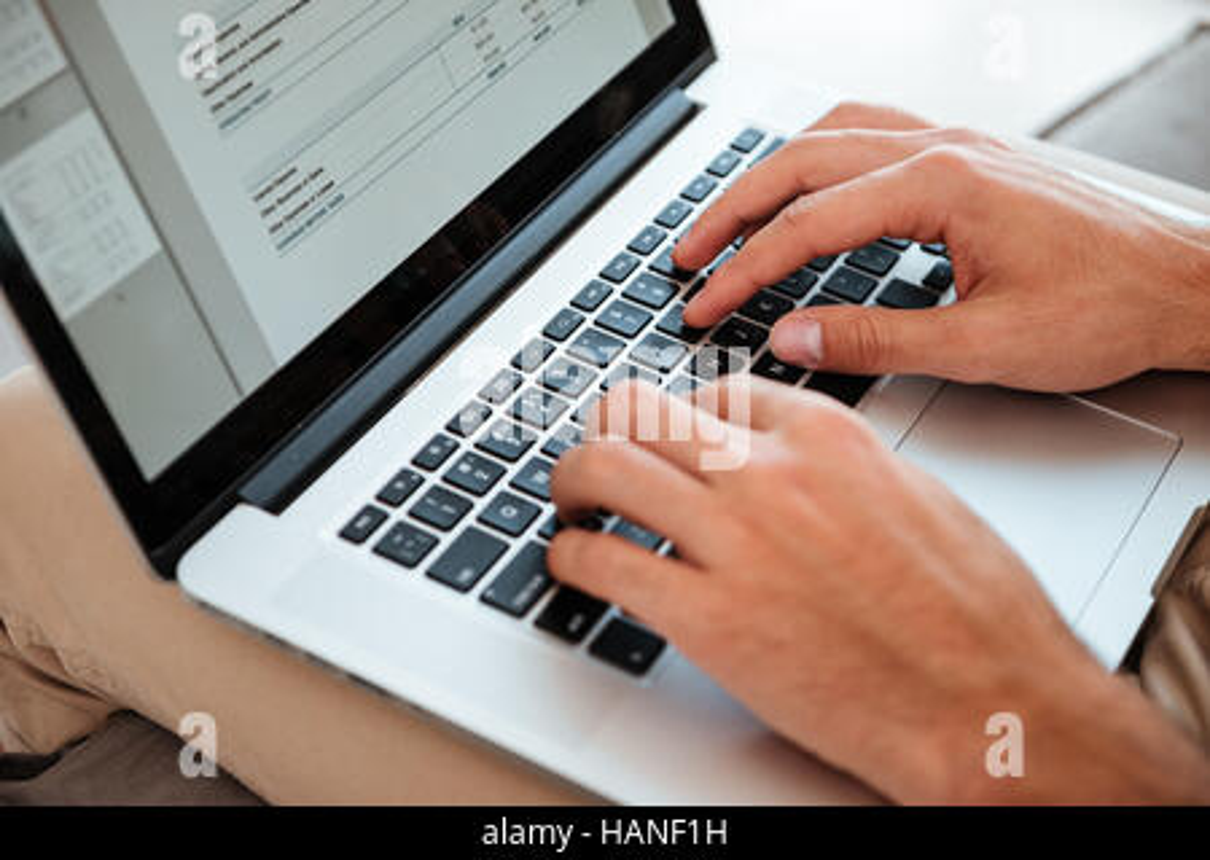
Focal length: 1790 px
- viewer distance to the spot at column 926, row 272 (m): 0.63
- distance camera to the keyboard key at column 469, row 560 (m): 0.53
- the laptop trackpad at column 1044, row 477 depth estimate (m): 0.57
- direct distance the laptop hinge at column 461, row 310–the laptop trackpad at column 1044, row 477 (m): 0.20
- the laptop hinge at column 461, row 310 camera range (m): 0.61
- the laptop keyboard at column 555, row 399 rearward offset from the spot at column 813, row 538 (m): 0.08
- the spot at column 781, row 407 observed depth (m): 0.53
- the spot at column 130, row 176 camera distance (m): 0.51
